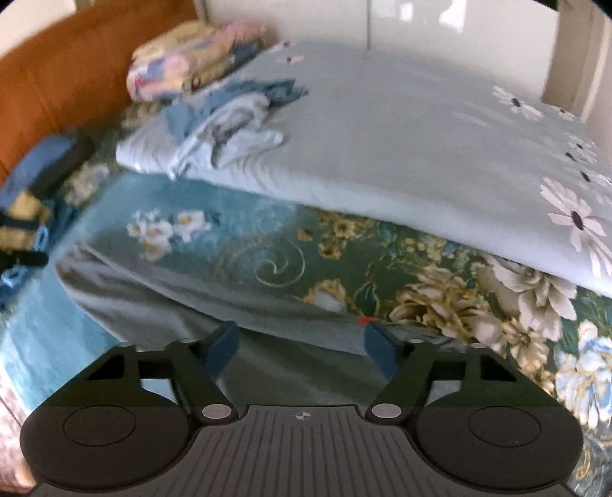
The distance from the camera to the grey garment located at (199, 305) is 390 mm.
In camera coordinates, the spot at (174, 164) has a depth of 565 mm.
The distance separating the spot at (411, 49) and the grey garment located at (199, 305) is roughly 1603 mm.
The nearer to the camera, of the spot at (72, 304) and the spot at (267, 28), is the spot at (72, 304).
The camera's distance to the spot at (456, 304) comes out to 381 mm.
